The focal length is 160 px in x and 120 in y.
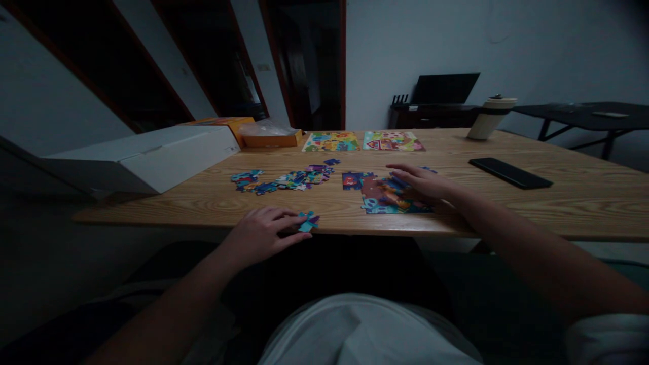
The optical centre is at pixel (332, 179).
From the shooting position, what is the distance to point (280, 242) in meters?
0.253

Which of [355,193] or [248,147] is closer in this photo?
[355,193]

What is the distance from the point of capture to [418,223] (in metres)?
0.300

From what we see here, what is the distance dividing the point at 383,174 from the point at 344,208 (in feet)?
0.634

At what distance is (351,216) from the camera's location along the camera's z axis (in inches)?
12.52

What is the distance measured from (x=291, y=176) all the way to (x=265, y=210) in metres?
0.185

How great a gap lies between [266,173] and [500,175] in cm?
65.9

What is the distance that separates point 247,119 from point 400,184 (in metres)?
0.712

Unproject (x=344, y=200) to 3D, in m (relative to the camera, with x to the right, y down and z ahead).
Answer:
(0.027, 0.062, 0.365)

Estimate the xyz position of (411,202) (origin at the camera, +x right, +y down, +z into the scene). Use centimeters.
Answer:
(17.1, 6.7, 34.9)

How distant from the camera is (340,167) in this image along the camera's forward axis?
50.1 centimetres

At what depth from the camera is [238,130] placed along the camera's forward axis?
653 millimetres

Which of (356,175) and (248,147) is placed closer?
(356,175)

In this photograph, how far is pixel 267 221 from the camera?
25.5 cm

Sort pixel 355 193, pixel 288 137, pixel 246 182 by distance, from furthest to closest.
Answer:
1. pixel 288 137
2. pixel 246 182
3. pixel 355 193

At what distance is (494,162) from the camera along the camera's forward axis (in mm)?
485

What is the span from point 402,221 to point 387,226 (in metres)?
0.035

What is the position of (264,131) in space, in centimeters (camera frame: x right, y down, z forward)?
(-25.2, -23.7, 59.4)

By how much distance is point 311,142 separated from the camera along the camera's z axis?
2.357 ft

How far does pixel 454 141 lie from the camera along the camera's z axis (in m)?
0.677

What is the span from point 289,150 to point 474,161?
63.4cm

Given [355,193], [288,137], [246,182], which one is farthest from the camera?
[288,137]

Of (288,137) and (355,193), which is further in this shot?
(288,137)
